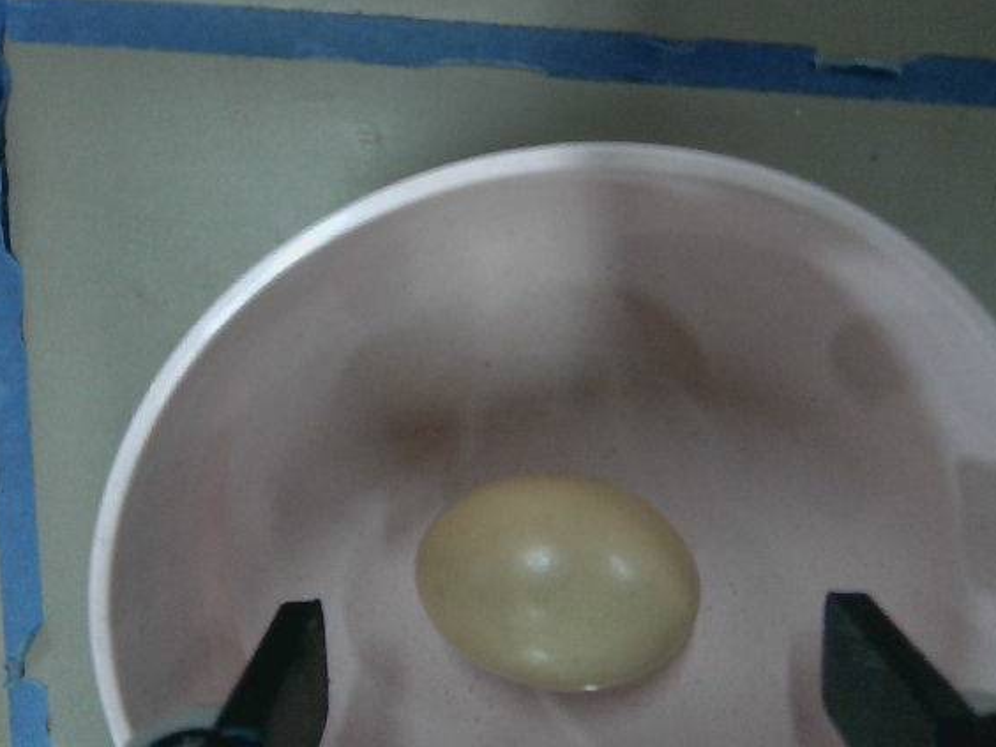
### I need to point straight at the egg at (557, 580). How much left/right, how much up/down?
You'd go 0.003 meters to the left and 0.011 meters up.

